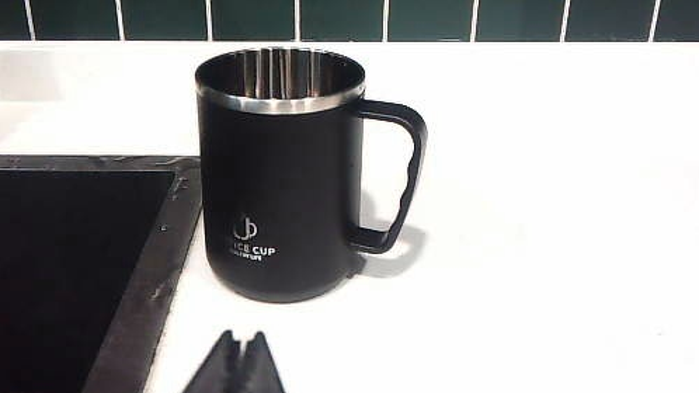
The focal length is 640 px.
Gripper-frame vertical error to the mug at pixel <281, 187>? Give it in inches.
down by 3.9
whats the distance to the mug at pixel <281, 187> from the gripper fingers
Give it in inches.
7.6
